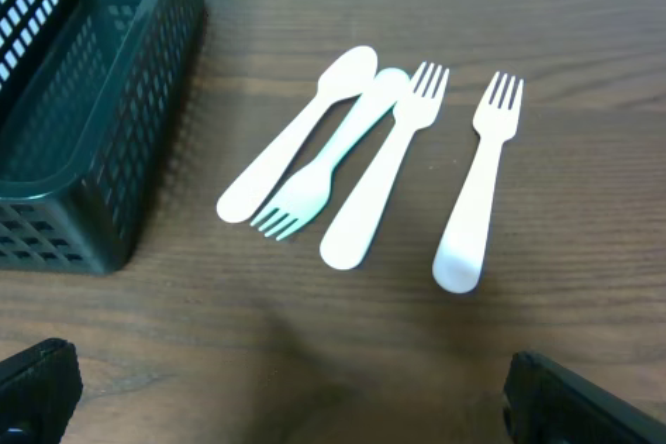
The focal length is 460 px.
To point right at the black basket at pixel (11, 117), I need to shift 18 cm to the left and 1 cm up.
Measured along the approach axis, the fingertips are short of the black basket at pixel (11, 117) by 21 cm.
